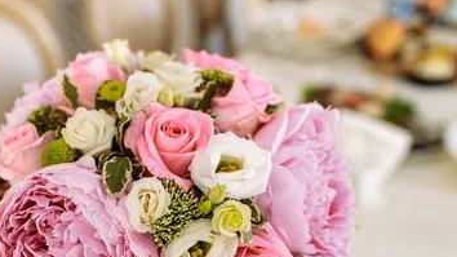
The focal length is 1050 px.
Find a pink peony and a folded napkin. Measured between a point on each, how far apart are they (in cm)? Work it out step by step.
Pink peony: at (72, 252), depth ≈ 66.8 cm
Folded napkin: at (372, 154), depth ≈ 122.3 cm
Offset in the image plane ≈ 29.6 cm
Depth offset = 122.3 − 66.8 = 55.5 cm
Straight-line distance = √(offset in the image plane² + depth offset²) = √(29.6² + 55.5²) = 62.9 cm
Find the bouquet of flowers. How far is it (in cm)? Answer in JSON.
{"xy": [155, 222], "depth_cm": 67.0}
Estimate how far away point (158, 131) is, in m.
0.69
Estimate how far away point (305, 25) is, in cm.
177.6
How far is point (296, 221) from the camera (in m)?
0.69
